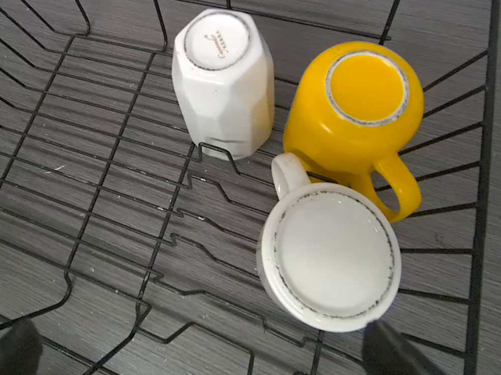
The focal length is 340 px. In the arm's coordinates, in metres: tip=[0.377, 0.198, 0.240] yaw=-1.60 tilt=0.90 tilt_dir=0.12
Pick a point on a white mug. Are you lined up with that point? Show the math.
White mug: pixel (327, 241)
Going straight down, the gripper lands at: (246, 315)
Error right in the image ≈ 0.057 m
Error up in the image ≈ 0.040 m
Image right, in the arm's axes = (cos(yaw), sin(yaw)) = (cos(-1.60), sin(-1.60)) = (-0.029, -1.000)
Image up, in the arm's axes = (-sin(yaw), cos(yaw)) = (1.000, -0.029)
Move = error right × image right + error up × image up = 0.057 × (-0.029, -1.000) + 0.040 × (1.000, -0.029) = (0.038, -0.058) m
Goal = tip + move = (0.377, 0.198) + (0.038, -0.058) = (0.415, 0.140) m
Distance to move = √(0.038² + (-0.058)²) = 0.069 m
Lined up (within 0.02 m)? 0.069 ≥ 0.02, so no
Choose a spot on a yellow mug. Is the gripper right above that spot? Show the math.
Yellow mug: pixel (357, 106)
Going straight down, the gripper lands at: (246, 315)
Error right in the image ≈ 0.084 m
Error up in the image ≈ 0.113 m
Image right, in the arm's axes = (cos(yaw), sin(yaw)) = (cos(-1.60), sin(-1.60)) = (-0.029, -1.000)
Image up, in the arm's axes = (-sin(yaw), cos(yaw)) = (1.000, -0.029)
Move = error right × image right + error up × image up = 0.084 × (-0.029, -1.000) + 0.113 × (1.000, -0.029) = (0.111, -0.087) m
Goal = tip + move = (0.377, 0.198) + (0.111, -0.087) = (0.488, 0.111) m
Distance to move = √(0.111² + (-0.087)²) = 0.141 m
Lined up (within 0.02 m)? 0.141 ≥ 0.02, so no
